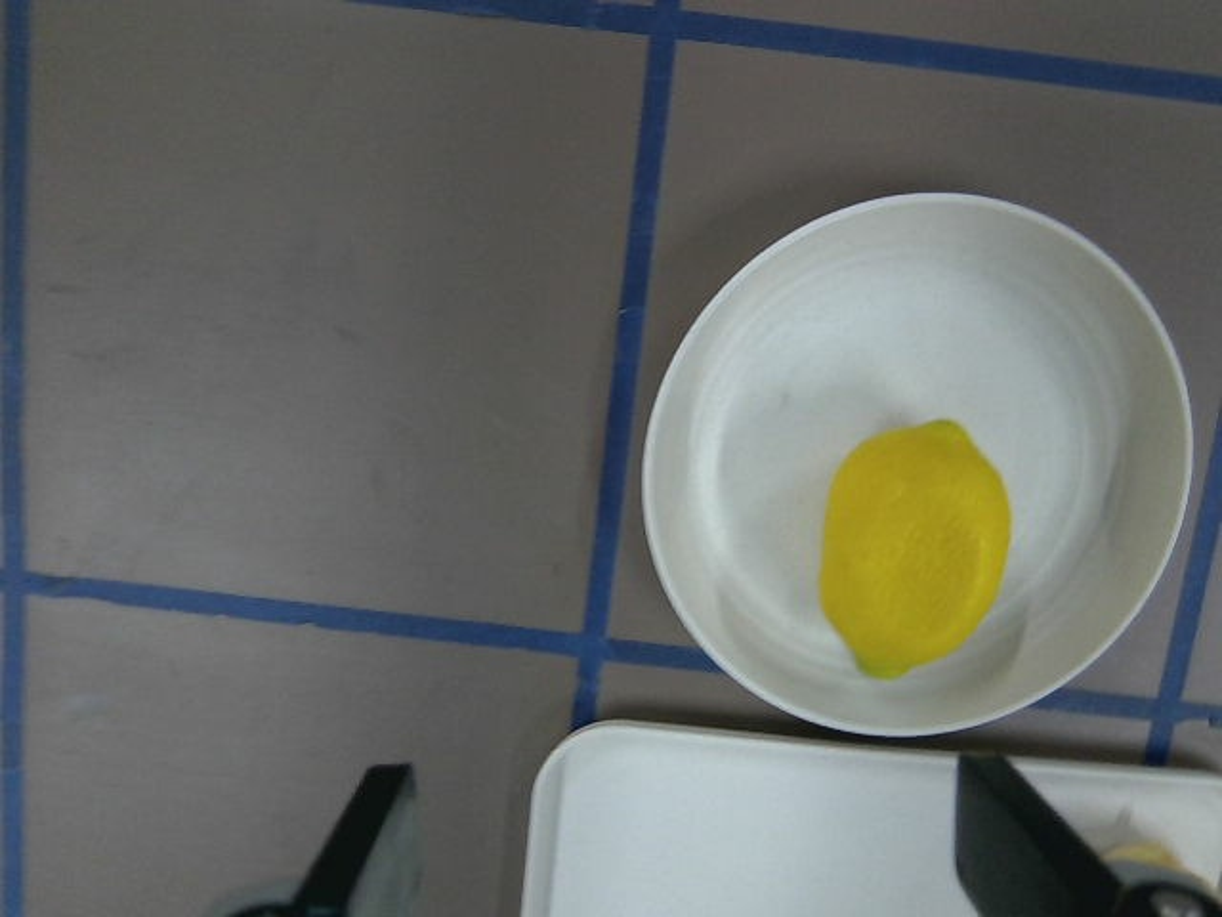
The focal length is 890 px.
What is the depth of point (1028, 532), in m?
0.35
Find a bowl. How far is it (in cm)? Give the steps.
Location: (905, 310)
Edges: (718, 663), (1115, 266)
Apparent size = sqrt((1115 - 718)^2 + (663 - 266)^2) = 561 px
Physical size ≈ 20.0 cm
Distance from the camera = focal length * physical size / apparent size = 890 * 20.0 / 561 = 31.7 cm
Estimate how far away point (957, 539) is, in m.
0.29
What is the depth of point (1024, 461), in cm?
34.5
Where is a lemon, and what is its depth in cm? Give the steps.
Location: (919, 507)
Edges: (914, 426), (914, 665)
Apparent size = 665 - 426 = 239 px
Physical size ≈ 8.3 cm
Distance from the camera = focal length * physical size / apparent size = 890 * 8.3 / 239 = 30.9 cm
